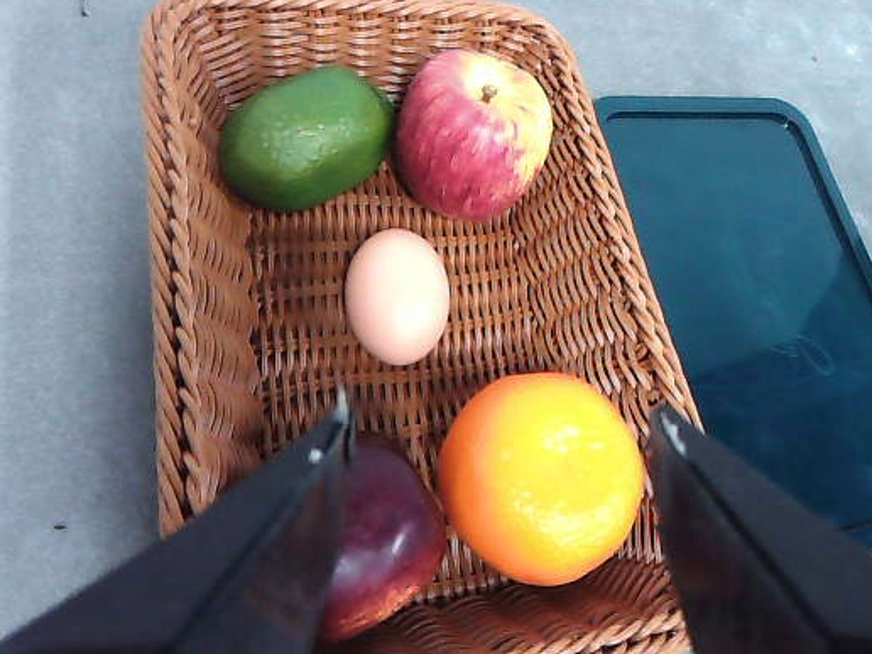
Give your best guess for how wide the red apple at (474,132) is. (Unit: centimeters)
6.9 centimeters
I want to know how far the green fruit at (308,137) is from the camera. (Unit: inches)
12.6 inches
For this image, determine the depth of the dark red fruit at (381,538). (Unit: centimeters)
24.8 centimeters
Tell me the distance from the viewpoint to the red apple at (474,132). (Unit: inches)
12.9 inches
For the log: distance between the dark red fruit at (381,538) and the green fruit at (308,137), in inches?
6.4 inches
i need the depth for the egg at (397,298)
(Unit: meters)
0.313 meters
